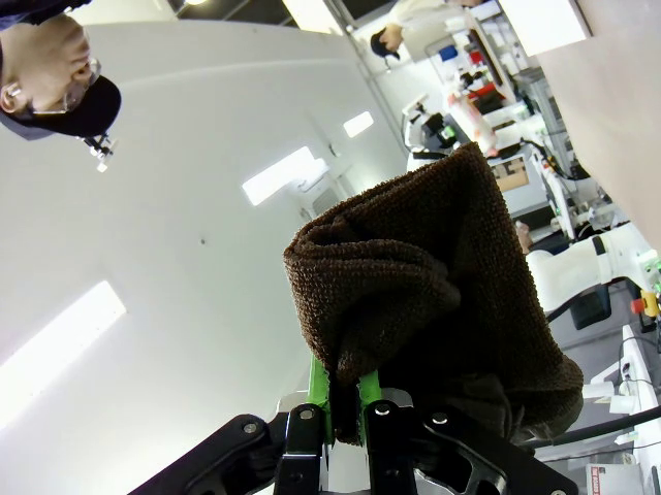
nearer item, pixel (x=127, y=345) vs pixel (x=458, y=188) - Pixel (x=458, y=188).
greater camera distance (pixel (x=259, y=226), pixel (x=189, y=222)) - Pixel (x=259, y=226).
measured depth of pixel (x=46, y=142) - 1.39m.
